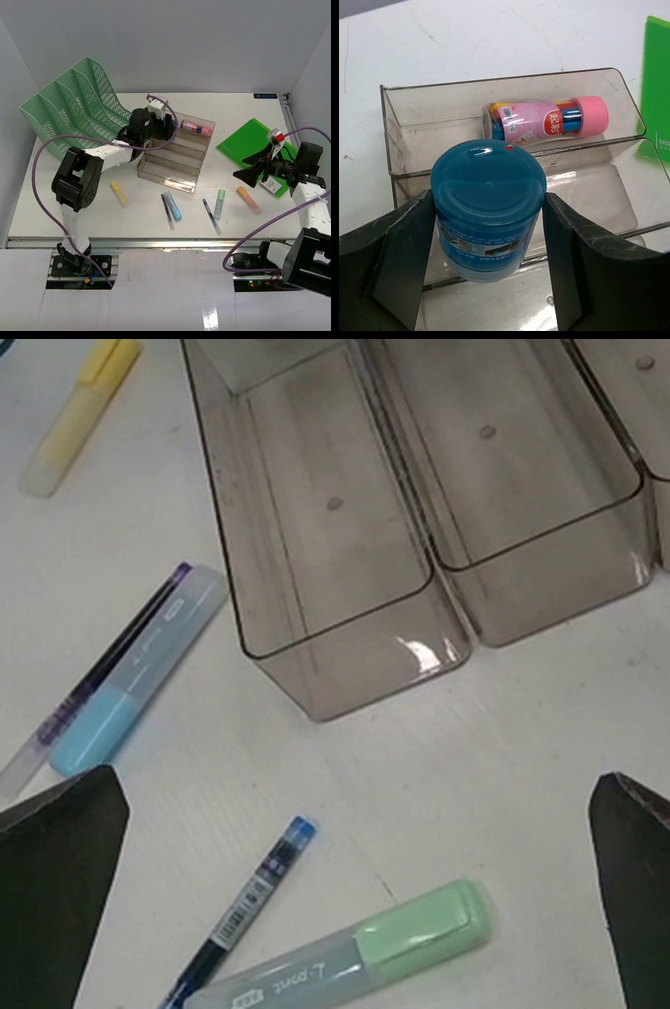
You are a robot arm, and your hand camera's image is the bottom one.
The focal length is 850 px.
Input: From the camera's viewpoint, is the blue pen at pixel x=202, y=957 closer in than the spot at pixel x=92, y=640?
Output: Yes
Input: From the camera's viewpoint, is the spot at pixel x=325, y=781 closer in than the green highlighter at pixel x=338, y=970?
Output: No
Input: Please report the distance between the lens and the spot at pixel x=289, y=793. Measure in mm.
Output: 353 mm
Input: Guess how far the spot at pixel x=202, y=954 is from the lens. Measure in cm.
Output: 32.8 cm
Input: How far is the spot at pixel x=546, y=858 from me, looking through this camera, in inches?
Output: 11.8 in
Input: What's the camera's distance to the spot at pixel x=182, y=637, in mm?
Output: 406 mm
